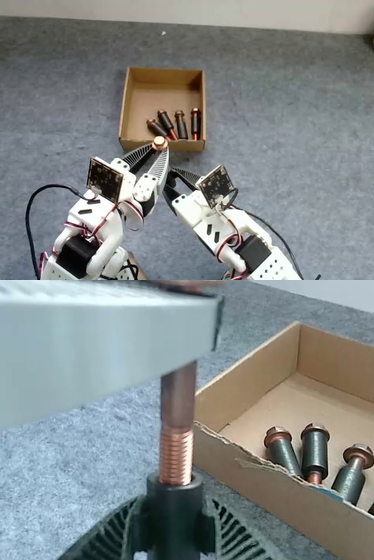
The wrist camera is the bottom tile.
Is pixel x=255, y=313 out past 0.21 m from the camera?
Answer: yes
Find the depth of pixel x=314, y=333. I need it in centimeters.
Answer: 30.6
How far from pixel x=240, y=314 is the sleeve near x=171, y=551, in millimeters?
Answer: 392
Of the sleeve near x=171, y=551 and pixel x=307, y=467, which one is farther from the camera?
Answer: pixel x=307, y=467
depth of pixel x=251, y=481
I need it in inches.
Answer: 8.8
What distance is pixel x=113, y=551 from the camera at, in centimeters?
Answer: 9.4
